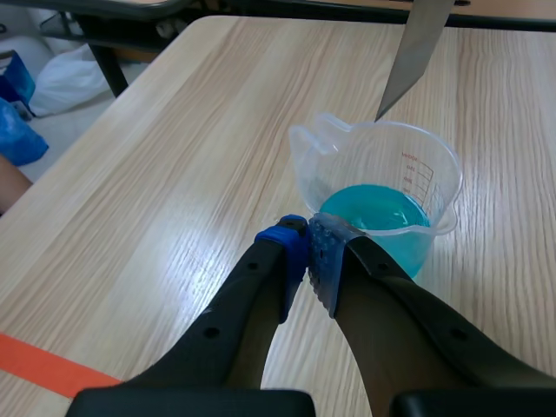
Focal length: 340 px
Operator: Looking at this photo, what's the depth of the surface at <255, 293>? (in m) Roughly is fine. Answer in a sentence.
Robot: The camera is 0.07 m from the surface at <255, 293>.
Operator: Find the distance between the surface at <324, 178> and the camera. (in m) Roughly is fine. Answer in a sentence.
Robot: I'd say 0.25 m.
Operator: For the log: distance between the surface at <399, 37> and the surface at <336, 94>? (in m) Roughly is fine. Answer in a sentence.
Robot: It's about 0.15 m.
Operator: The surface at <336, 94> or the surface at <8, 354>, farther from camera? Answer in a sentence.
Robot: I'd go with the surface at <336, 94>.
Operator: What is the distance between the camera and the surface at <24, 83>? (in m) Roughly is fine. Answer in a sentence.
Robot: The surface at <24, 83> sits about 1.80 m away.
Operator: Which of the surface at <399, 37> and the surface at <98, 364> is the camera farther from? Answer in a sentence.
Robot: I think the surface at <399, 37>.
